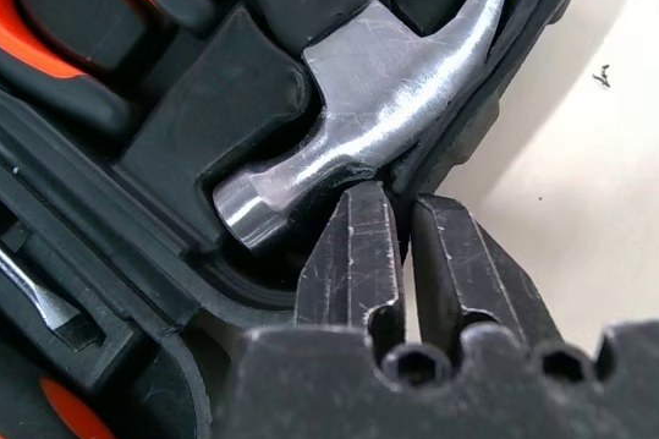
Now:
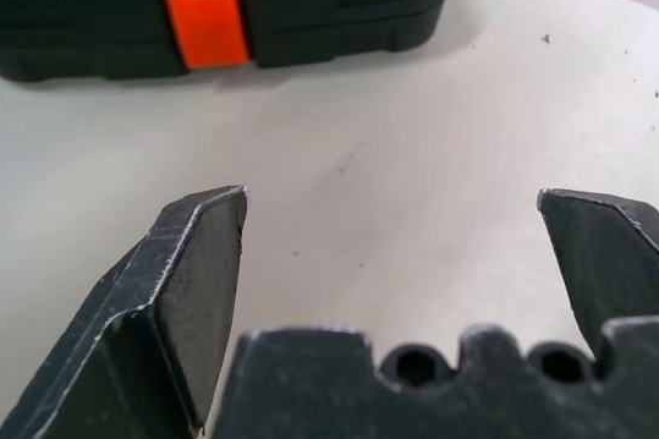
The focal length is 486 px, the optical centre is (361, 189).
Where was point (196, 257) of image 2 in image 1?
on the gripper
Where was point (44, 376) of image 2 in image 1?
on the gripper
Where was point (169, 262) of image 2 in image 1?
on the gripper
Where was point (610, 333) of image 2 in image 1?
on the gripper
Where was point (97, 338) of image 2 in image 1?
on the gripper
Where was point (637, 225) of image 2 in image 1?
on the gripper
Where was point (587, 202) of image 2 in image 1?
on the gripper
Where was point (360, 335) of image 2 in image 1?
on the gripper
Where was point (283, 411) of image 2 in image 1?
on the gripper
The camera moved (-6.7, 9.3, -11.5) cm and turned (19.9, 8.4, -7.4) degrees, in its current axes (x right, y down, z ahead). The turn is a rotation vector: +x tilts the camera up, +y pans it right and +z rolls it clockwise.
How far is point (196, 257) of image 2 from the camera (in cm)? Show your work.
In image 1: it moves with the camera, so can't triangulate
Estimated depth ≈ 7.2 cm
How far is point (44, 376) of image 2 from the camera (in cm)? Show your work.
In image 1: it moves with the camera, so can't triangulate
Estimated depth ≈ 5.3 cm
